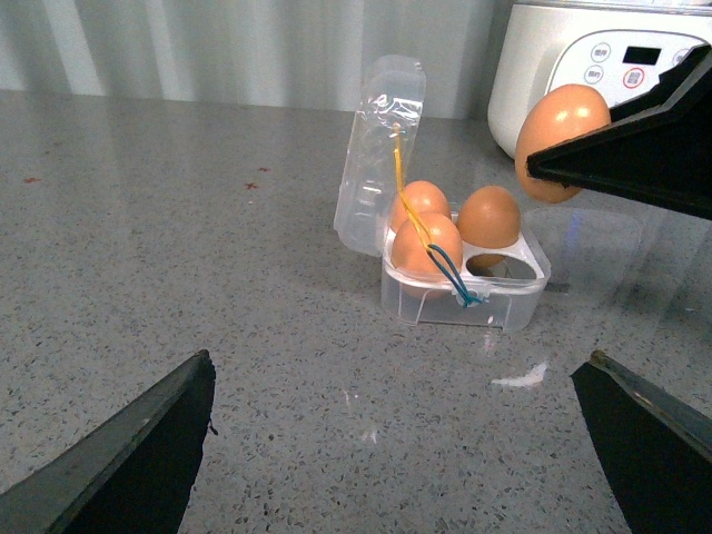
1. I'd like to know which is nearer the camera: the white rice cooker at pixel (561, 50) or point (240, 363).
point (240, 363)
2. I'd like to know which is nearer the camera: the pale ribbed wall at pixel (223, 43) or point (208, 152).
point (208, 152)
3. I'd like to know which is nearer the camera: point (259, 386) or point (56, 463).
point (56, 463)
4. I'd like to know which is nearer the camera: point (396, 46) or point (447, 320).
point (447, 320)
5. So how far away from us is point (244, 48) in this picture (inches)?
27
